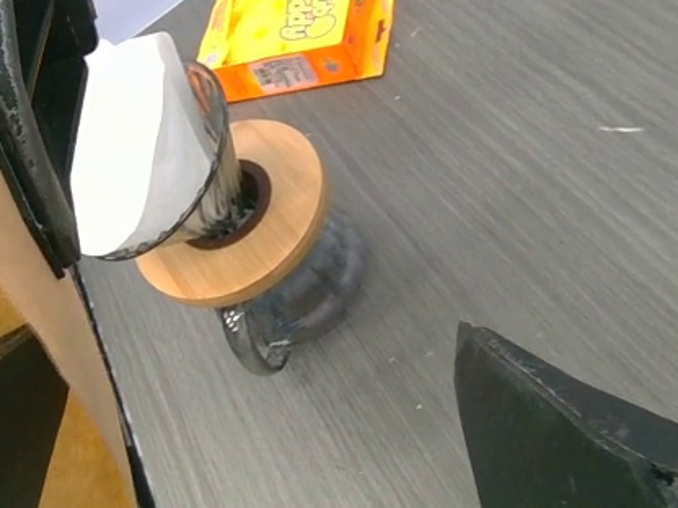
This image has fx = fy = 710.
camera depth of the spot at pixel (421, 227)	0.471m
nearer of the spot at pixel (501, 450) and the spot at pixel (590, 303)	the spot at pixel (501, 450)
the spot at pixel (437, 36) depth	0.554m
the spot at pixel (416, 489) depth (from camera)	0.387m
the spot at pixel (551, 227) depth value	0.439m
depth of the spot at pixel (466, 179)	0.477m
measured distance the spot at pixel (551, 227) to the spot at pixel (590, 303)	0.056m
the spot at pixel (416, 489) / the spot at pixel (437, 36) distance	0.342m
